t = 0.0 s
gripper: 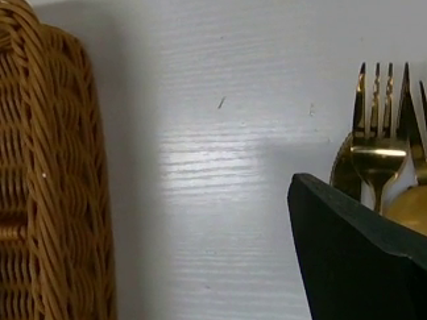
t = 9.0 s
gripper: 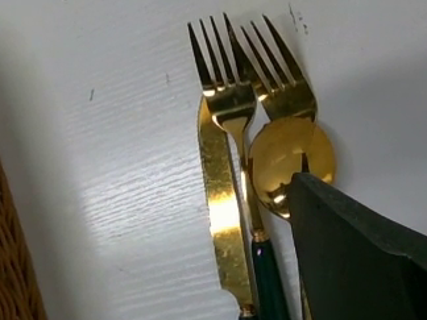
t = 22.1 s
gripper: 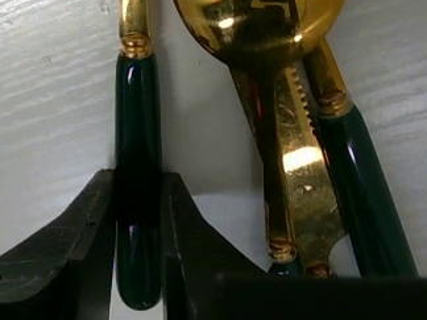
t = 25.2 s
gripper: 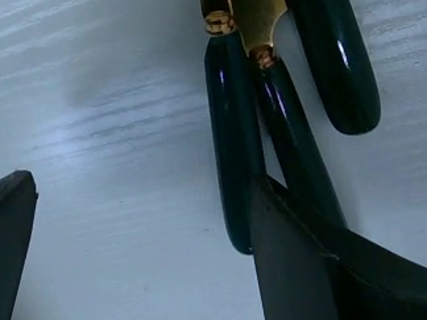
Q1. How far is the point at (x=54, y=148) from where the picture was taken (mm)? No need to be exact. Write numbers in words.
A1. One hundred sixty-eight millimetres

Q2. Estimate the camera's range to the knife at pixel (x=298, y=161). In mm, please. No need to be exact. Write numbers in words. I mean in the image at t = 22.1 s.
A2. One hundred thirty-seven millimetres

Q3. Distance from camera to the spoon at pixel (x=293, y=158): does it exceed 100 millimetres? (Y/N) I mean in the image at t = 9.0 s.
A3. Y

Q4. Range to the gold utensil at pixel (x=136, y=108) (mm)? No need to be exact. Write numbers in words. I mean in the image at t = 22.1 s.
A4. One hundred thirty-one millimetres

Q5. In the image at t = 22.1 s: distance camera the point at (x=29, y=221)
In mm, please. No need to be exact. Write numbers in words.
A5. One hundred sixty millimetres

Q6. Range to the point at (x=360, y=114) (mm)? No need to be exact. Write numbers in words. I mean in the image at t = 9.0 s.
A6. Two hundred forty-one millimetres

